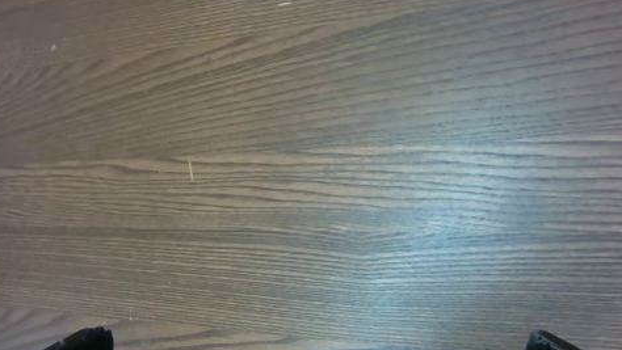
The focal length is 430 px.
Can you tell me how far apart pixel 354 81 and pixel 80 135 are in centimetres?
31.6

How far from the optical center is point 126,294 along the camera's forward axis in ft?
1.38

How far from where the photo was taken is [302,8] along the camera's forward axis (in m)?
0.42

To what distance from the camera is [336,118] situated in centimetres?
38.5

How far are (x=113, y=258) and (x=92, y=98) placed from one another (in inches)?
7.32

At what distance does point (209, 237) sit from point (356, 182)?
15.0 cm

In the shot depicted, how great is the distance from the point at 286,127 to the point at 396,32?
0.13 meters

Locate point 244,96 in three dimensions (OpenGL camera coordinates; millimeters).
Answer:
(-65, 77, -422)

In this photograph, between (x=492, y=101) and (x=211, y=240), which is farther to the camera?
(x=211, y=240)

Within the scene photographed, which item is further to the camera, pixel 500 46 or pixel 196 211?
pixel 196 211

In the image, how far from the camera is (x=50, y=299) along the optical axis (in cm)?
45.3

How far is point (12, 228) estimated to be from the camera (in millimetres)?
490

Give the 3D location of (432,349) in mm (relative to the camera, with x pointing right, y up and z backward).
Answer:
(94, -135, -320)

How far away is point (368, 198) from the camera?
14.23 inches

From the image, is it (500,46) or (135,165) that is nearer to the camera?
(500,46)

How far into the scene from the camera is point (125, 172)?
45.2 cm

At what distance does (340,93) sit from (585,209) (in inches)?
8.53

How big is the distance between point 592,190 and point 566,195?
0.058ft

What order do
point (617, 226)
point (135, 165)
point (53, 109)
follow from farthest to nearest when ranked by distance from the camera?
1. point (53, 109)
2. point (135, 165)
3. point (617, 226)

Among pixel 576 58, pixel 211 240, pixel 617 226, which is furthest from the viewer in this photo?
pixel 211 240

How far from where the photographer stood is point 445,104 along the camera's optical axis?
0.36 metres

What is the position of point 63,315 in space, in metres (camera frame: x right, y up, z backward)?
(-0.263, -0.149, -0.443)

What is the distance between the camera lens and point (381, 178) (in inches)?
14.22
